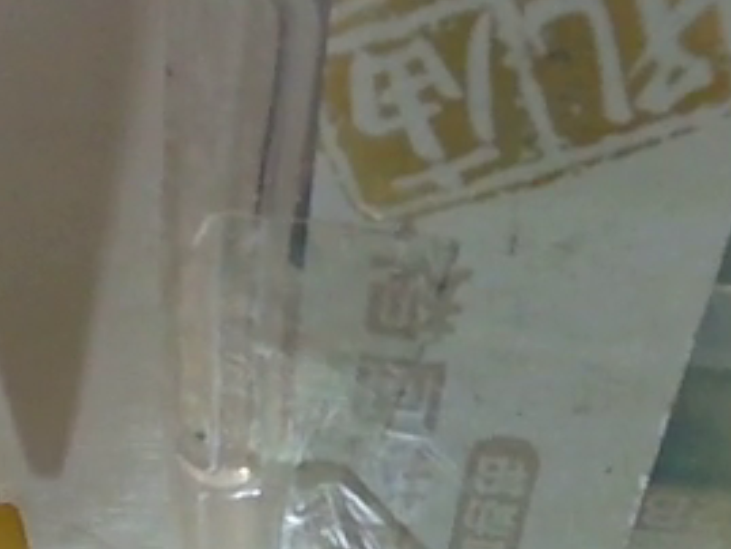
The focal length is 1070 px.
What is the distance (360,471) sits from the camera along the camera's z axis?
0.265ft

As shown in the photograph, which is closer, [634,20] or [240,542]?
[634,20]

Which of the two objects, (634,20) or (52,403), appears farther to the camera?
(52,403)

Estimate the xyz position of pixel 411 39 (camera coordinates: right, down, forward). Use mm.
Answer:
(3, -14, 62)

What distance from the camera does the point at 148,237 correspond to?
79 millimetres

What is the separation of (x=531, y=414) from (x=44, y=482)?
4.3cm

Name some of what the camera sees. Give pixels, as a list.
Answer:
- clear plastic packet [517,210]

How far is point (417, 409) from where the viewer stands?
3.05 inches

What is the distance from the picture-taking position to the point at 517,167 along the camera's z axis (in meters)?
0.067

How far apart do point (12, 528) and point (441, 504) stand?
38 millimetres

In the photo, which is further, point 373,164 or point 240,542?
point 240,542

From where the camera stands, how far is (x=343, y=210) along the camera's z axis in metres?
0.069

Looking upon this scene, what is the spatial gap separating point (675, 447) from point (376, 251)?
0.029 meters

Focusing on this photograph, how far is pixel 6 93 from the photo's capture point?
72mm

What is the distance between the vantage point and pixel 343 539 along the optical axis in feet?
0.278

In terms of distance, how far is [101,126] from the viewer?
0.073 meters

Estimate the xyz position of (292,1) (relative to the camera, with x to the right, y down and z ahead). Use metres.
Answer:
(-0.005, -0.017, 0.065)
